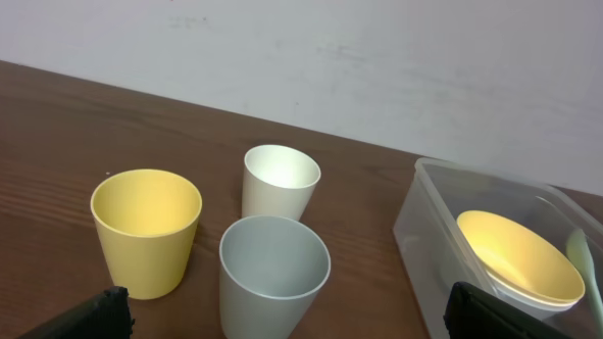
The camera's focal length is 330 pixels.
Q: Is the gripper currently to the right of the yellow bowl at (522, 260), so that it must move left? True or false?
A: False
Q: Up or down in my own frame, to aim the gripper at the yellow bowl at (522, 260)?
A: Down
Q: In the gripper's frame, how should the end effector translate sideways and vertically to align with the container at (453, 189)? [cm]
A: Right 19.7 centimetres and down 9.9 centimetres
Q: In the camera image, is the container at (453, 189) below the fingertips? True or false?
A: False
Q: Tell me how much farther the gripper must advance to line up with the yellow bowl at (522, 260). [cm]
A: 21.2 centimetres
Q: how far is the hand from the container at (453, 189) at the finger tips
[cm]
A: 34.6 centimetres
